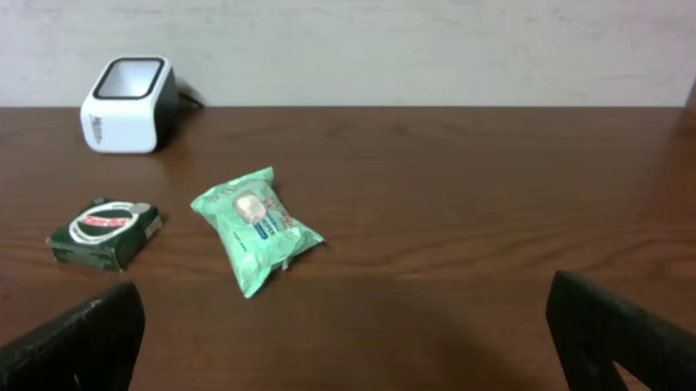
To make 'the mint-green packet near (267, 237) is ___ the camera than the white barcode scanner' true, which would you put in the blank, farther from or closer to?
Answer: Closer to.
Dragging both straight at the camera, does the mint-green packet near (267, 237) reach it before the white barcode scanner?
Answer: Yes.
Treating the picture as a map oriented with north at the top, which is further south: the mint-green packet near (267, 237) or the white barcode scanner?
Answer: The mint-green packet.
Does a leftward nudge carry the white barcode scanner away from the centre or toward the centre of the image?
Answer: Away from the centre.
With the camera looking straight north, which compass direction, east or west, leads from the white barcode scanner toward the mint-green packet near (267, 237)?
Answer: East.
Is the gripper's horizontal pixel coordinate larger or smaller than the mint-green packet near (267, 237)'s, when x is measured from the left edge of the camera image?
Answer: Larger.
